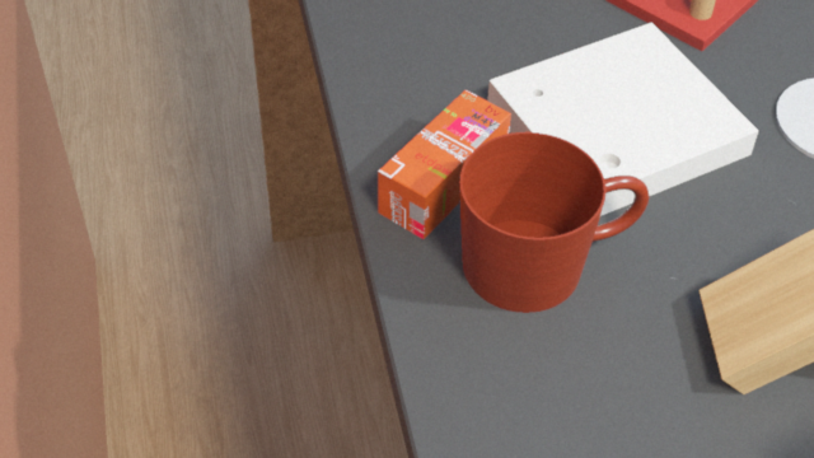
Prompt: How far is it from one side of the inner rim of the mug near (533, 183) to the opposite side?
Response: Approx. 8.9 cm.

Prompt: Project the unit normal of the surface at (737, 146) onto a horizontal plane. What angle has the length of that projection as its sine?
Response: Approx. 89 degrees.

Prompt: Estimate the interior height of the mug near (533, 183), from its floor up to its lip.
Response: Approx. 8.0 cm.

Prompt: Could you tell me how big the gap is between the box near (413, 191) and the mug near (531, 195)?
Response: Approx. 2.2 cm.

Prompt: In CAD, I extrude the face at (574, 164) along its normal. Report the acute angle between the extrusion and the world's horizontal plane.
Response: Approx. 4 degrees.

